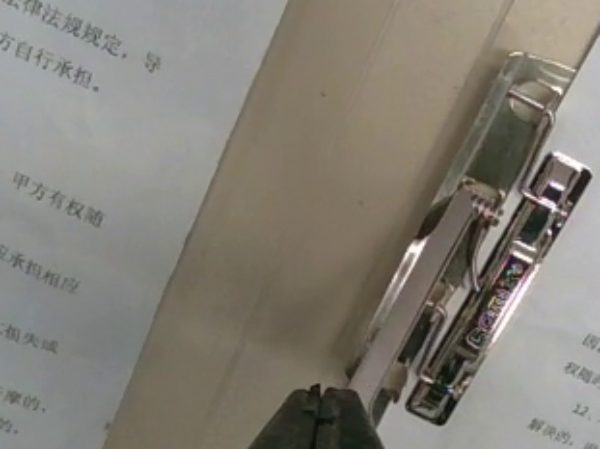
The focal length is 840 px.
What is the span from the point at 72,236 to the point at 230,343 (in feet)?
0.140

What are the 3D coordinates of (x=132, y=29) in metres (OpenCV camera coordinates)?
(-0.033, -0.039, 0.175)

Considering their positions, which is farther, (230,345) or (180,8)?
(230,345)

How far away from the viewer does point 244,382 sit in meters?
0.198

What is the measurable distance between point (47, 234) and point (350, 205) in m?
0.067

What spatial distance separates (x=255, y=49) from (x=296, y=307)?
0.057m

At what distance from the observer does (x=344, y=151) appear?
179 millimetres

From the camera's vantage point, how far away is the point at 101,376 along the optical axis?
200 mm

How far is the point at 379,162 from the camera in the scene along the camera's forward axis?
0.588 ft

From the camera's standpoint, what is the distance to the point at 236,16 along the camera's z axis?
0.173 meters

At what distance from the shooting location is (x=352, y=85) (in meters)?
0.175

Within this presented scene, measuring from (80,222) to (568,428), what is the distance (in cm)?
12.3

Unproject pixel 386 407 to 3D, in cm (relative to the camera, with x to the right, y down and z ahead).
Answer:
(2.1, 4.4, 19.6)

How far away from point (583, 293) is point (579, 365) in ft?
0.059

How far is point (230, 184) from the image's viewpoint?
18.3 cm

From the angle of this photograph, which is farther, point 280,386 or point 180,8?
point 280,386

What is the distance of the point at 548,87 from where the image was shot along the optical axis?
17.2 cm

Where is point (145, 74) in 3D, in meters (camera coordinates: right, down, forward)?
(-0.031, -0.030, 0.178)

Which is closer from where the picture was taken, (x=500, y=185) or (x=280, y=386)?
(x=500, y=185)

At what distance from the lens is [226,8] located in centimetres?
17.2

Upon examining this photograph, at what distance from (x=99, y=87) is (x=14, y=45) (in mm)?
19
